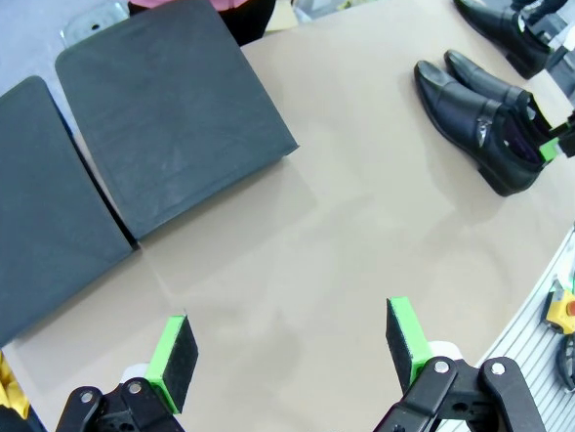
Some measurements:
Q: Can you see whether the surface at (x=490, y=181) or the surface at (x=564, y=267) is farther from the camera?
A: the surface at (x=564, y=267)
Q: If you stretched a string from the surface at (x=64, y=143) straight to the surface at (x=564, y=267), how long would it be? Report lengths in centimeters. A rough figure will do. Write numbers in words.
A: ninety-eight centimetres
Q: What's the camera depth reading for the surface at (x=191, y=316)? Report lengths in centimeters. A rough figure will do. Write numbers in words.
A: thirty-nine centimetres
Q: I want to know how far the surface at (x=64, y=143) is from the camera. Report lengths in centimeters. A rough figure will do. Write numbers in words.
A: thirty-three centimetres
